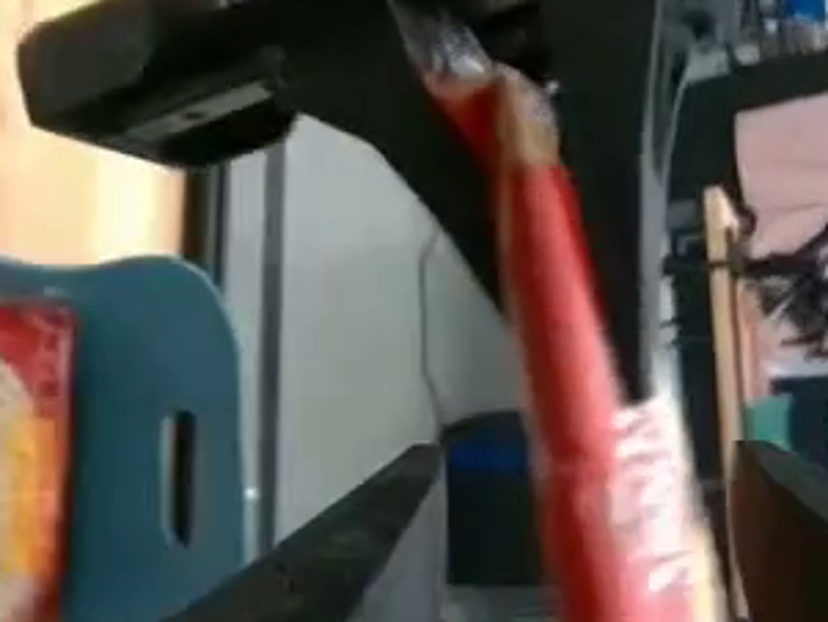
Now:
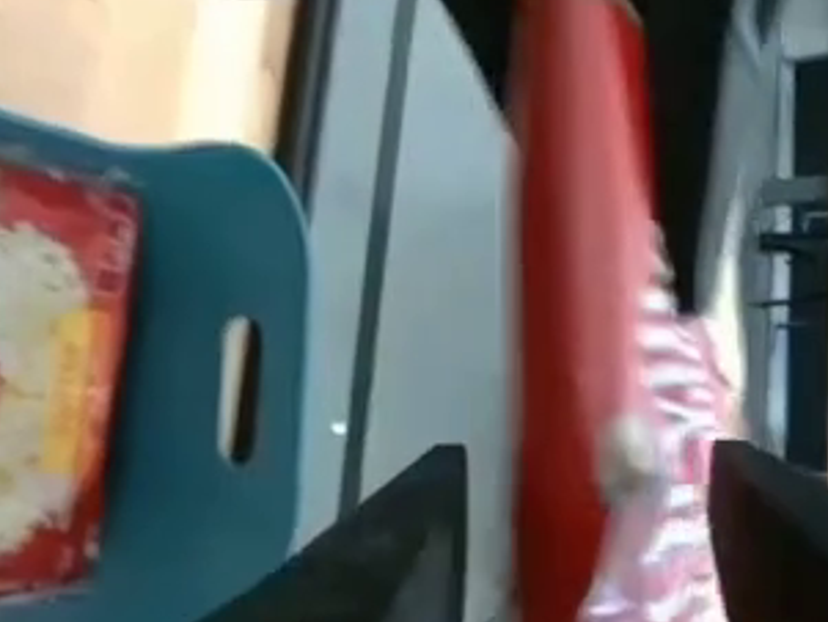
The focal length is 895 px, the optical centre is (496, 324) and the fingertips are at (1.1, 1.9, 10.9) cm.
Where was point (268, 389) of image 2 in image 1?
[205, 472]
